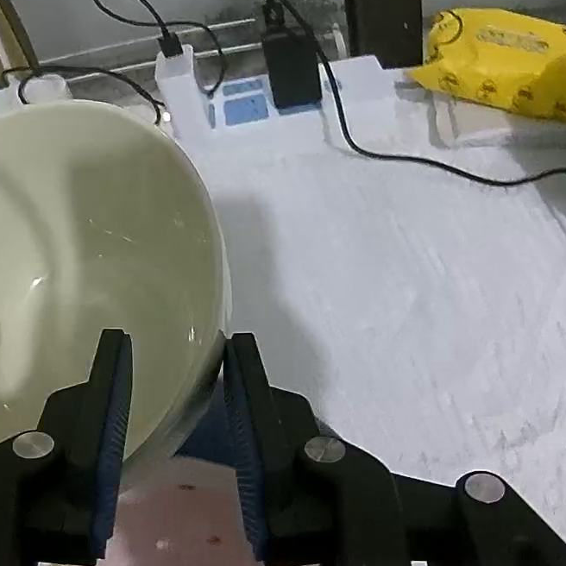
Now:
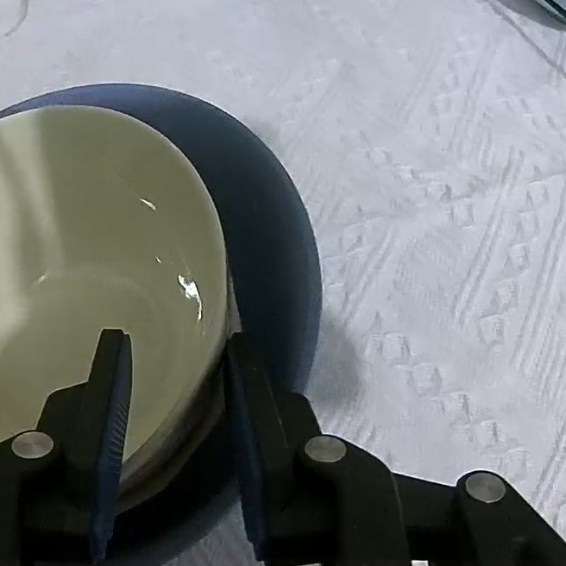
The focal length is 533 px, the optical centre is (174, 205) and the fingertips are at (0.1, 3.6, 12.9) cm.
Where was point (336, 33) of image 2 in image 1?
[413, 255]
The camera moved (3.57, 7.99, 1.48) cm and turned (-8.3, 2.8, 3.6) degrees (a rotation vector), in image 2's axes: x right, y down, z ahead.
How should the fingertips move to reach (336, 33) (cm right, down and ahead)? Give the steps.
In image 1: (413, 255)
Lens distortion: too large to triangulate
Depth by eye ≈ 29.4 cm
Right of the camera ≈ 9.6 cm
Down from the camera ≈ -10.2 cm
From the fingertips = (right, down, depth) - fingertips = (9.6, -10.2, 29.4) - (0.1, 3.6, 12.9) = (9.5, -13.8, 16.5) cm
If I closed now, would that point be between the fingertips? no
